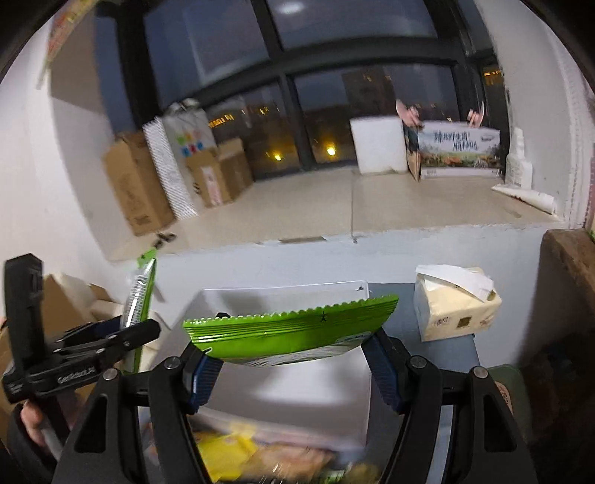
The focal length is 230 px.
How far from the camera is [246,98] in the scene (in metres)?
0.771

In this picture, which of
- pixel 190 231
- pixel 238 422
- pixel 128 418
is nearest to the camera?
pixel 128 418

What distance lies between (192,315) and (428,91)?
1.026m

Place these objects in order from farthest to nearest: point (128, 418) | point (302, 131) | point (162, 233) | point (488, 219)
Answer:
point (302, 131), point (162, 233), point (488, 219), point (128, 418)

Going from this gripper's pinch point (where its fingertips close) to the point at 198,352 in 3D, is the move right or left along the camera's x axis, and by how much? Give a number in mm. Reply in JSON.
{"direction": "left", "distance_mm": 38}

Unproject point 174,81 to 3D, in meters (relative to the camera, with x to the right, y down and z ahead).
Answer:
(-0.580, -0.859, 0.752)

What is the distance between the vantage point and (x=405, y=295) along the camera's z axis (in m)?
0.403

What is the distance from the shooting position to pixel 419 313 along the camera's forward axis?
0.333m

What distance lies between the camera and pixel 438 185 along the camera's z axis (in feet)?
1.639

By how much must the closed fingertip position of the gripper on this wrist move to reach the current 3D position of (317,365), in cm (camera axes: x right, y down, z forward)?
(3.6, 13.0, 19.7)

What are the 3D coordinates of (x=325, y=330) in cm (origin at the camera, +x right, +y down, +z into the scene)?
(1.2, 2.7, 8.2)

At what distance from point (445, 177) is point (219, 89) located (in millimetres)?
912

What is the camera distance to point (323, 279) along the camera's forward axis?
1.550ft

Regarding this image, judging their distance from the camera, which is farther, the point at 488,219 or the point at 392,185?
the point at 392,185

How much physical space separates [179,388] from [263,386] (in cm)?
29.7

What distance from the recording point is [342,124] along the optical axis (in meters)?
0.764

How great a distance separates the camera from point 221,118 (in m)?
0.840

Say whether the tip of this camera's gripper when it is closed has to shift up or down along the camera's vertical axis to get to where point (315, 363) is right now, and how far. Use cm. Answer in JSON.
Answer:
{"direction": "down", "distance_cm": 12.9}

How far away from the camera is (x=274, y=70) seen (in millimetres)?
653

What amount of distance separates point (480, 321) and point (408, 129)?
0.553 metres

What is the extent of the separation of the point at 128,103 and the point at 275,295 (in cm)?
125.3

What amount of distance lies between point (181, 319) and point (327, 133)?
32.20 inches

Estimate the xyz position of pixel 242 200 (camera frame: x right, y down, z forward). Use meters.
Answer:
(-0.177, -0.196, 0.762)

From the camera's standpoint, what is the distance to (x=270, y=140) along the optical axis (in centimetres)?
86.5

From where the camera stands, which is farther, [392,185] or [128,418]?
[392,185]

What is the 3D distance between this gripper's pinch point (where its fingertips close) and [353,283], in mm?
198

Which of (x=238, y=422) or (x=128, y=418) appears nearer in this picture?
(x=128, y=418)
